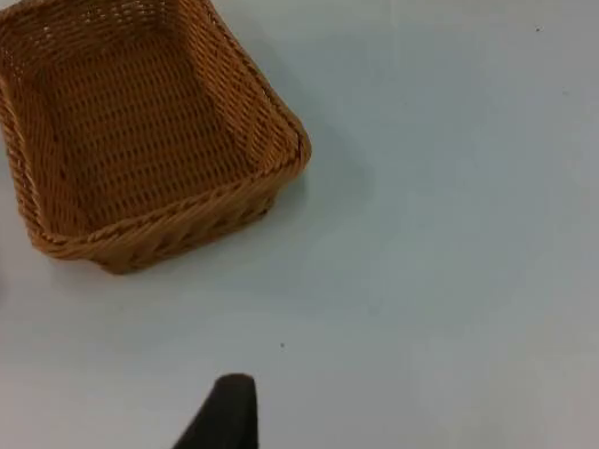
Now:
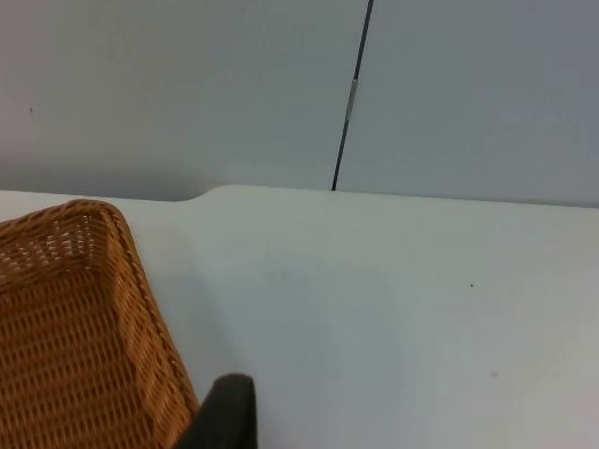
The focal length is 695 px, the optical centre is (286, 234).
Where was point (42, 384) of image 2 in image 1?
[129, 114]
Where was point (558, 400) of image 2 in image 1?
out of view
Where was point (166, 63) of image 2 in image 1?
out of view
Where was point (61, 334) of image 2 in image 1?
[141, 80]
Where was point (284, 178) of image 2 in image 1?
out of view
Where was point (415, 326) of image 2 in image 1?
[482, 62]
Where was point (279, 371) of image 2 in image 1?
[349, 102]
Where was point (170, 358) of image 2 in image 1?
[245, 61]
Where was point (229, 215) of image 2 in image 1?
out of view
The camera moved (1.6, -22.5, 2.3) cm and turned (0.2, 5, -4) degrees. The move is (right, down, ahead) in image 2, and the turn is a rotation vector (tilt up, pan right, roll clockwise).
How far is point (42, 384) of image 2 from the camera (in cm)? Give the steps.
Same point in image 1: (129, 114)
Lens distortion: small
With the camera's turn undone = (129, 114) rotated by (-0.2, -5, 4) degrees = (73, 101)
Disparity in y = 101 - 384 = -283 px
Pixels from centre = 101 - 234 = -133 px
Depth = (focal length * move down - pixels from centre * move ahead) / disparity = (695 * (-22.5) - (-133) * 2.3) / (-283) = (-15637.5 - (-305.9)) / (-283) = -15331.6 / (-283) = 54.2 cm
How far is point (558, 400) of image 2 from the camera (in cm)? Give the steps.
Same point in image 1: out of view, so can't triangulate
Depth by eye ≈ 58.5 cm
